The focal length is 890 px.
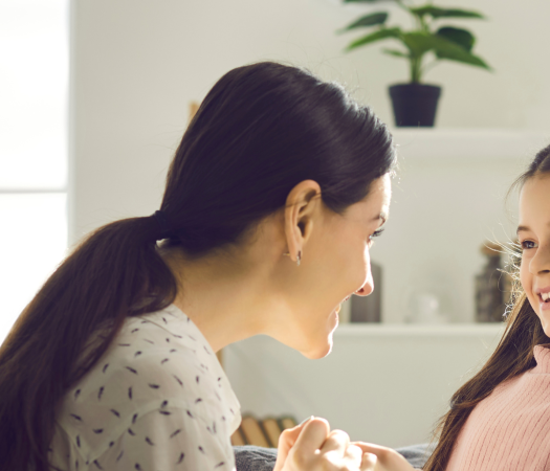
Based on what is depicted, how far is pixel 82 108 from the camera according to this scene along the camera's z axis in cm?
301

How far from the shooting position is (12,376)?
0.81 metres

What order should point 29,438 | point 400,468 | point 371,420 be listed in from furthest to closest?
point 371,420 → point 400,468 → point 29,438

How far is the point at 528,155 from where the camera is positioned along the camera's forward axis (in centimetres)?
263

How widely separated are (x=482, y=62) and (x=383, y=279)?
74cm

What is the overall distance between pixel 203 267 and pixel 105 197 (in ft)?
6.78

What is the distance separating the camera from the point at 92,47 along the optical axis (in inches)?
119

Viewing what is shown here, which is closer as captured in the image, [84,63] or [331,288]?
[331,288]

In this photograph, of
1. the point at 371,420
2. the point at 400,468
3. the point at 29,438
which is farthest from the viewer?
the point at 371,420

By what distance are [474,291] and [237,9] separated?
1.19 metres

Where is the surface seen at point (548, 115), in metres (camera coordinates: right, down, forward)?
(0.88, -0.38, 2.84)

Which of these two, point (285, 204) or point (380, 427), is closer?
point (285, 204)

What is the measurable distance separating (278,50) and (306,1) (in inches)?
7.1

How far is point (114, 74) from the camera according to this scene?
3.00m

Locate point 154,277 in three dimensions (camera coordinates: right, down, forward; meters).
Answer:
(-0.12, 0.04, 0.90)

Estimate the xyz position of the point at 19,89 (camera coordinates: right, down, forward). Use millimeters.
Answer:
(-872, -496, 3174)

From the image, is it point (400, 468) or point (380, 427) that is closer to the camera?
point (400, 468)

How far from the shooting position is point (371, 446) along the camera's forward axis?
94 cm

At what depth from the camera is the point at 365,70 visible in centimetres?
290

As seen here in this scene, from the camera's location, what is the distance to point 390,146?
105 centimetres

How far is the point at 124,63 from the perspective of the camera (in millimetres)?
2995

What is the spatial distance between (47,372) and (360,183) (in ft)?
1.37

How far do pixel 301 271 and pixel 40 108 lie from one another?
235 centimetres
